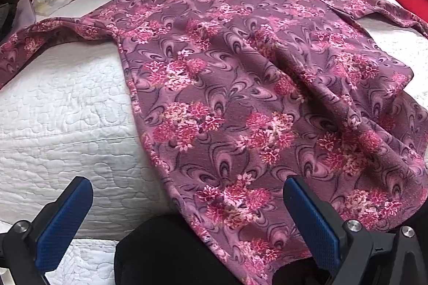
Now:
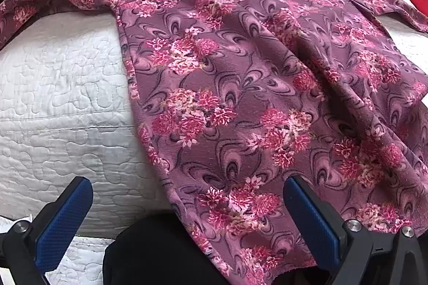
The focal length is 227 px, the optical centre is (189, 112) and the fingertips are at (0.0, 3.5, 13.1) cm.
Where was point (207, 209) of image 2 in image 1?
[205, 205]
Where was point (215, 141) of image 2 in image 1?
[208, 144]
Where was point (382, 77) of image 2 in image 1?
[360, 75]
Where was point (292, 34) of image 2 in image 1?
[270, 47]
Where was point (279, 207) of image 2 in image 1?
[272, 201]
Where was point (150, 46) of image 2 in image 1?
[148, 68]
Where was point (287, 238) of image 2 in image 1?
[282, 229]
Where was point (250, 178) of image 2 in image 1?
[241, 175]
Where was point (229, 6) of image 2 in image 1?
[215, 28]
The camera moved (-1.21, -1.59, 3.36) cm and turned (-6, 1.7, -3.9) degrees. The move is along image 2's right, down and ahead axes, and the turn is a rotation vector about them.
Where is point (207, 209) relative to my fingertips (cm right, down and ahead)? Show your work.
Same point in image 1: (205, 205)
Lens distortion: small
Without the rotation = (205, 205) rotated by (6, -1.7, 3.9) degrees = (192, 179)
Disparity in y = 179 - 209 = -30 px
Pixels from centre = 179 - 112 = 67 px
Depth = (focal length · move down - pixels from centre · move ahead) / disparity = (227 · (-1.59) - 67 · 3.36) / (-30) = (-360.93 - 225.12) / (-30) = -586.05 / (-30) = 19.5 cm
Right of the camera ≈ 1.6 cm
Down from the camera ≈ 9.0 cm
From the fingertips = (right, down, depth) - fingertips = (1.6, 9.0, 19.5) - (0.0, 3.5, 13.1) = (1.6, 5.5, 6.4) cm
Between the fingers? no
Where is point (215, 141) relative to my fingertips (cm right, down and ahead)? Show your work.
Same point in image 1: (208, 144)
Lens distortion: small
Without the rotation = (208, 144) rotated by (6, -1.7, 3.9) degrees = (200, 121)
Disparity in y = 121 - 141 = -20 px
Pixels from centre = 121 - 112 = 9 px
Depth = (focal length · move down - pixels from centre · move ahead) / disparity = (227 · (-1.59) - 9 · 3.36) / (-20) = (-360.93 - 30.24) / (-20) = -391.17 / (-20) = 19.6 cm
Right of the camera = (x - centre x) · depth / focal length = (215 - 189) · 19.6 / 227 = 2.2 cm
Down from the camera = (y - centre y) · depth / focal length = (141 - 112) · 19.6 / 227 = 2.5 cm
From the fingertips = (right, down, depth) - fingertips = (2.2, 2.5, 19.6) - (0.0, 3.5, 13.1) = (2.2, -1.0, 6.5) cm
Between the fingers? no
